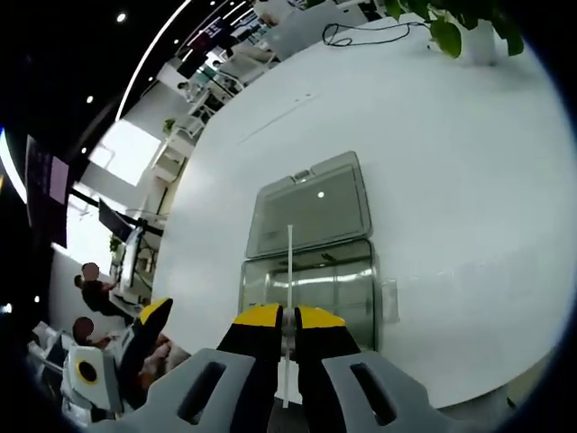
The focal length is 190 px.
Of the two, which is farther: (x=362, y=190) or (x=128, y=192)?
(x=128, y=192)

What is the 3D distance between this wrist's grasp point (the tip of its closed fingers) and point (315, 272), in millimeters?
102

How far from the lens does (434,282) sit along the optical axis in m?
0.14

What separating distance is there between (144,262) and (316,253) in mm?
4057

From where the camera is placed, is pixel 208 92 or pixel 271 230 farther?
pixel 208 92

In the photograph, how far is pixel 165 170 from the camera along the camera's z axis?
12.068 ft

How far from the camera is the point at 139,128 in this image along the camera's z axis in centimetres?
351.0

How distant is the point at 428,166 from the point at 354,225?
0.13m

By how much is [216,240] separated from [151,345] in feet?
0.89

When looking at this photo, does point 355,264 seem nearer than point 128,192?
Yes

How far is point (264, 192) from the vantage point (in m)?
0.30

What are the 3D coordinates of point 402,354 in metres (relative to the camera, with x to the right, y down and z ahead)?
(0.111, 0.130, 0.127)

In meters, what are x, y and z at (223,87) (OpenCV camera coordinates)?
(-1.277, -2.569, 2.876)

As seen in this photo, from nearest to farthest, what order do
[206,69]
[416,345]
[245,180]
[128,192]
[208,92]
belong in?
[416,345] → [245,180] → [206,69] → [208,92] → [128,192]

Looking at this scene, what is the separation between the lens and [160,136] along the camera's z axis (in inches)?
158.17

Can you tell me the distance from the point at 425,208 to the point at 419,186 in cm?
2.9

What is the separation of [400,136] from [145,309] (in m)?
0.39

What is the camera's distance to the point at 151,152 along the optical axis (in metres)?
3.87

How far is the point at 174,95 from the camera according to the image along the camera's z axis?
4142 millimetres

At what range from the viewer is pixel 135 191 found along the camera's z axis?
11.612ft

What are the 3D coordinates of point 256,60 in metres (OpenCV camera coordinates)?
(-0.322, -1.576, 1.370)

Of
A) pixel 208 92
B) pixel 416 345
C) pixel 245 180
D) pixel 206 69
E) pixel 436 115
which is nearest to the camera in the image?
pixel 416 345

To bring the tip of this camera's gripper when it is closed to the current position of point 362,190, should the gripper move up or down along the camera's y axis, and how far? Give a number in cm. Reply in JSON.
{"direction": "up", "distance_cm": 9.3}

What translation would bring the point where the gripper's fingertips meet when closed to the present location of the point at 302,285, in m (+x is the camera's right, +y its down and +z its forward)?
(0.012, 0.018, 0.101)

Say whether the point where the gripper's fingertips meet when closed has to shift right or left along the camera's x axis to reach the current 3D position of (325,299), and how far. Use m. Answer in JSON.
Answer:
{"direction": "right", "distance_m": 0.038}

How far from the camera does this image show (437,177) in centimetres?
16.8

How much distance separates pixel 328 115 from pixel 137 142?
551.1 centimetres
